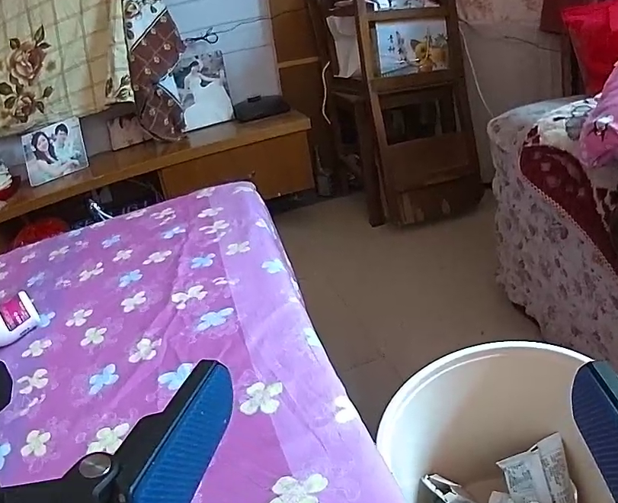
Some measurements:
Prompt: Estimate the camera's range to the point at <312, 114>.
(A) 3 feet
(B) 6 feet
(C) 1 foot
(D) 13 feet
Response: B

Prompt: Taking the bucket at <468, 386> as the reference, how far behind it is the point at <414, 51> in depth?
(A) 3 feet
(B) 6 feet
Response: A

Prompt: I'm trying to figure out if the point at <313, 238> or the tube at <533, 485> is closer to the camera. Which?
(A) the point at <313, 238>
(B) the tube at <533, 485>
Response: B

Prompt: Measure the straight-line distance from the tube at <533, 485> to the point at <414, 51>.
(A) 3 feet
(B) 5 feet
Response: B

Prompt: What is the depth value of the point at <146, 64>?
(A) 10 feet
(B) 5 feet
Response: B

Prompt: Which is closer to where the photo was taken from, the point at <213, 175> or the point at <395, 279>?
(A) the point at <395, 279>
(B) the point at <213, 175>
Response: A

